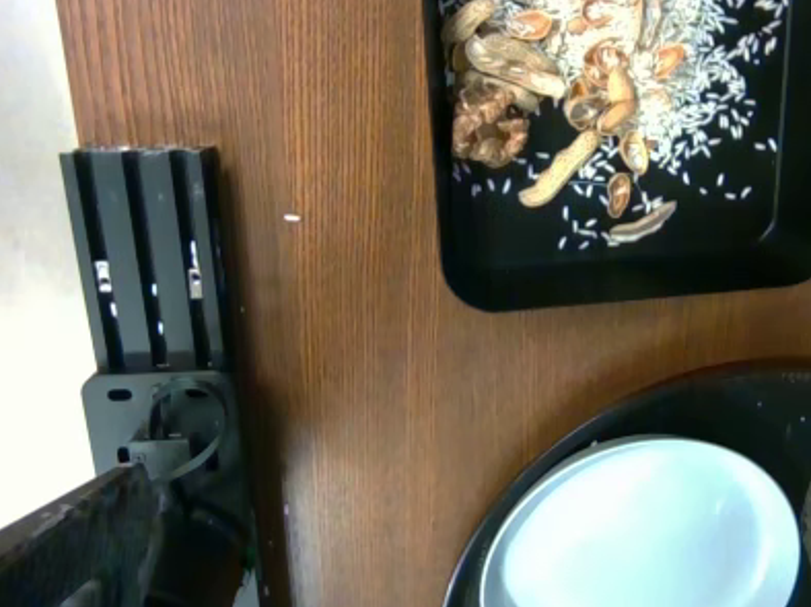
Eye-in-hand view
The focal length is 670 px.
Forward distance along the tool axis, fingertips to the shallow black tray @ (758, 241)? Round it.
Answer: Approx. 25 cm
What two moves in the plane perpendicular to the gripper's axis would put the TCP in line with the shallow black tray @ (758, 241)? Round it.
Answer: Right 14 cm, then down 7 cm
